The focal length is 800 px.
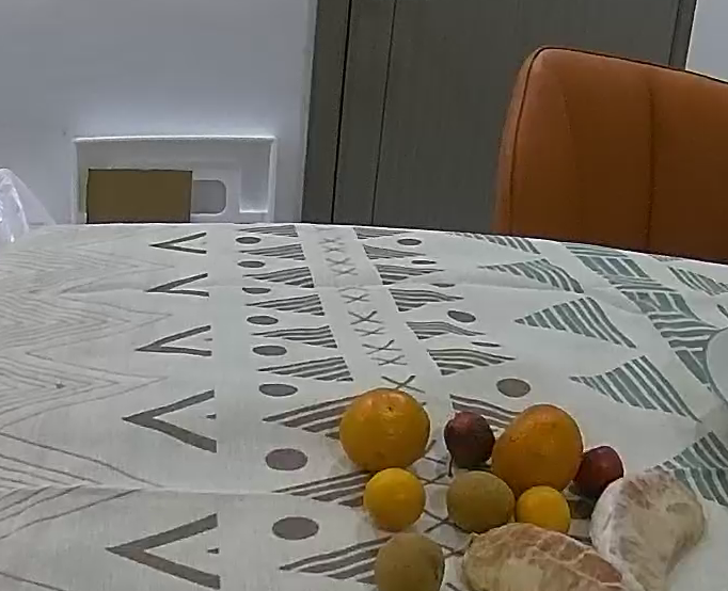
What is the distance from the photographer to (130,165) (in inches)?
69.88

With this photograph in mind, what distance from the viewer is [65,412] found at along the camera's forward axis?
0.365 metres

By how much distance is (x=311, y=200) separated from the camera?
190.0cm

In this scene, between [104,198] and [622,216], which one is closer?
[622,216]

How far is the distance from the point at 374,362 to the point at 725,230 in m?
0.722

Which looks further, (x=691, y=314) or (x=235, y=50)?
(x=235, y=50)

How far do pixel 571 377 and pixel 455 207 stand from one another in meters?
1.520

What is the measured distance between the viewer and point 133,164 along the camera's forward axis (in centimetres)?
177.5

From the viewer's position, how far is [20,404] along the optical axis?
0.368 m

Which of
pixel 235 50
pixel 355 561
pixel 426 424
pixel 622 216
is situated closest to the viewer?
pixel 355 561

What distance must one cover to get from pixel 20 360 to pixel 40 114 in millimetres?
1512

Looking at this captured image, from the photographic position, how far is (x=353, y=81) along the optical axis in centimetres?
180.3

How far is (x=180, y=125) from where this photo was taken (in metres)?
1.793

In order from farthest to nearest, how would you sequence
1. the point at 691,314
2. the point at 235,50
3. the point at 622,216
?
the point at 235,50 → the point at 622,216 → the point at 691,314

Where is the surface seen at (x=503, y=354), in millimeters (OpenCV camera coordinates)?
(80, 33, 453)

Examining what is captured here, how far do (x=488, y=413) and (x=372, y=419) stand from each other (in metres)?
0.087

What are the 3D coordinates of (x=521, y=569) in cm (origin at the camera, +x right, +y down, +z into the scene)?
(6.0, 10.2, 28.3)

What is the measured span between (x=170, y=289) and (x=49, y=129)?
1430 millimetres

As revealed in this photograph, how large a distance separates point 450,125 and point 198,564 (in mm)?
1679

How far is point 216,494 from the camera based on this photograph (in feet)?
1.071

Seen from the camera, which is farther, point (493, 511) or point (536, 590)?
point (493, 511)

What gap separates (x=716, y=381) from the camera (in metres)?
0.396

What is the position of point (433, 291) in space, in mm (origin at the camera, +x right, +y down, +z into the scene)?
(47, -3, 540)
